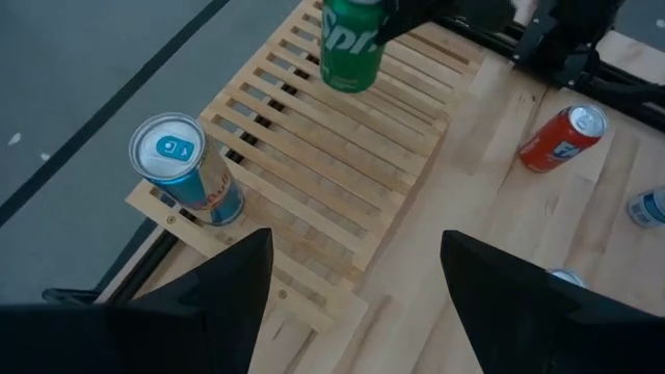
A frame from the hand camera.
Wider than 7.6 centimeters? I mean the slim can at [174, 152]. No.
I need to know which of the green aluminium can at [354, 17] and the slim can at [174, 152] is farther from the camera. Of the pair the green aluminium can at [354, 17] and the slim can at [174, 152], the one farther out is the green aluminium can.
